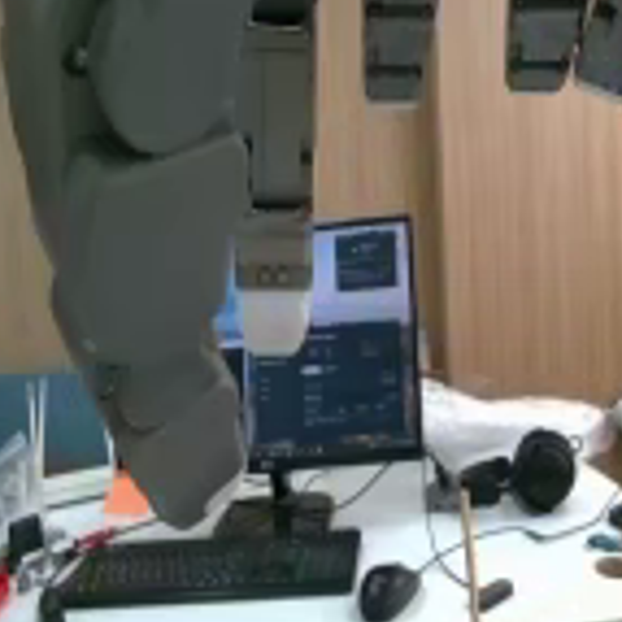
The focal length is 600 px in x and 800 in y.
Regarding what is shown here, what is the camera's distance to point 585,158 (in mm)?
2542

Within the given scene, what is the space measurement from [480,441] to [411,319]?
22.9 cm

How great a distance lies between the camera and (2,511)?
1.101 m

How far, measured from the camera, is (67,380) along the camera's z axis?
2.522 m

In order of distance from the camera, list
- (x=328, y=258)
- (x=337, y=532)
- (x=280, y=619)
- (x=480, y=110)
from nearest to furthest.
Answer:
(x=280, y=619), (x=337, y=532), (x=328, y=258), (x=480, y=110)

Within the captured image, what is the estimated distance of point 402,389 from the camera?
1.025 metres

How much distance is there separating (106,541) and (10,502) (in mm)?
182

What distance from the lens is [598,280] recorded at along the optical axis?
8.443ft

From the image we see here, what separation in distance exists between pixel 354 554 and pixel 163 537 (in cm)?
37.9

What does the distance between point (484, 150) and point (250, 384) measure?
1.807m

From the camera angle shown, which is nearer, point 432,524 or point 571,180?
point 432,524

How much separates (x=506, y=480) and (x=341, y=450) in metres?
0.296

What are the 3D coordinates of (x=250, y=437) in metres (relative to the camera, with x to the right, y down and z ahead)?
(-0.104, 0.166, 1.065)

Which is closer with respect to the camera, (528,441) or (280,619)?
(280,619)

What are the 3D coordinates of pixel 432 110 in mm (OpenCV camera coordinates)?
(555, -687, 2664)

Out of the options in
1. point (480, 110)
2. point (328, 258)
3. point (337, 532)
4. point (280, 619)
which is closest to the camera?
point (280, 619)

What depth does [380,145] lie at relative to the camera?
9.031 feet

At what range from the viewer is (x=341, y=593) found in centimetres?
82.3

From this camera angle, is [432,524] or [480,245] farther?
[480,245]

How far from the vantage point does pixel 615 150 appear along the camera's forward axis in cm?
254.8

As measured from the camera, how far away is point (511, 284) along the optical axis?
2.555 meters

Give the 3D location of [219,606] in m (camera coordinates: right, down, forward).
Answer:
(-0.123, 0.304, 0.835)

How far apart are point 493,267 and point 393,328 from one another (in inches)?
65.29
